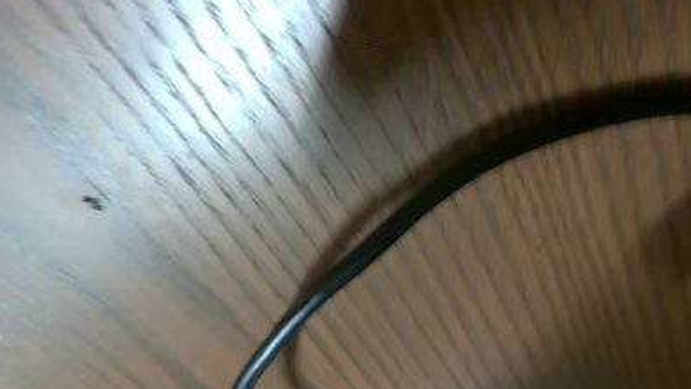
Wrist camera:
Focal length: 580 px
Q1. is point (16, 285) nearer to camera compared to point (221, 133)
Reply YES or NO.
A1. NO

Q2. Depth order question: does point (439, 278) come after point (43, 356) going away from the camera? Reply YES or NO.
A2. NO

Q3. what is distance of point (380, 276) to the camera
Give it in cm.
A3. 13.6

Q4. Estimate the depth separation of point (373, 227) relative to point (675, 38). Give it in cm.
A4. 3.8

